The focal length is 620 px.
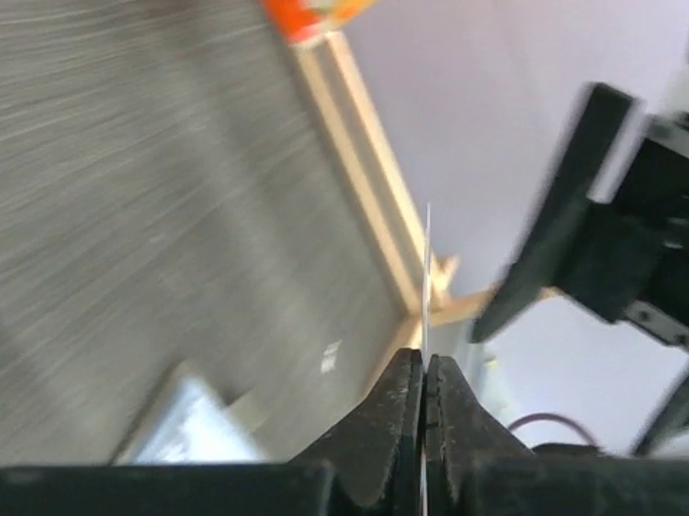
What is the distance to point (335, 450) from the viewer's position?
86mm

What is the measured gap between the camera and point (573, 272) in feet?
0.943

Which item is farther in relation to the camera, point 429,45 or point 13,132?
point 429,45

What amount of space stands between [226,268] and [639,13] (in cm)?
44.9

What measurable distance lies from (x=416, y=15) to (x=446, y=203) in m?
0.203

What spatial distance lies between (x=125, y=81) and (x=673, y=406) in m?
0.314

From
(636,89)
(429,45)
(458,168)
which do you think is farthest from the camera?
(458,168)

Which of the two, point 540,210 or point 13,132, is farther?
point 13,132

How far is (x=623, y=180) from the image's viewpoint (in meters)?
0.270

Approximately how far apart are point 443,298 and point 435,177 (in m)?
0.184

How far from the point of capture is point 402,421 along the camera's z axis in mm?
97

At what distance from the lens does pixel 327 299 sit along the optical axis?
18.65 inches

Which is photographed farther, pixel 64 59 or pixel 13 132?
pixel 64 59

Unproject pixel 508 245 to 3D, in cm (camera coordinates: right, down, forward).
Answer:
(19.1, -1.5, 70.6)

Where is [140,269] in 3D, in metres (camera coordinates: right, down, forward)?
(-0.100, 0.006, 0.325)

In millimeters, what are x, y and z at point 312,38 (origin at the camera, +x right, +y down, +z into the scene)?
(-16, -120, 351)

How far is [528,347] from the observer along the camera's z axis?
2.544 ft

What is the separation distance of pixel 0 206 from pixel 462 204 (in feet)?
1.687

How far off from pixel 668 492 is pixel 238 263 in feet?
1.225

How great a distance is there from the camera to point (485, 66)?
0.625 meters

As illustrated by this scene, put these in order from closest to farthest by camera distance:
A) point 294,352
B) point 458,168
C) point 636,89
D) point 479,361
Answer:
point 294,352
point 636,89
point 458,168
point 479,361

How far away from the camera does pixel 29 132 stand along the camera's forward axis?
294 mm

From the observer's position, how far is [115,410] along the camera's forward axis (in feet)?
0.943
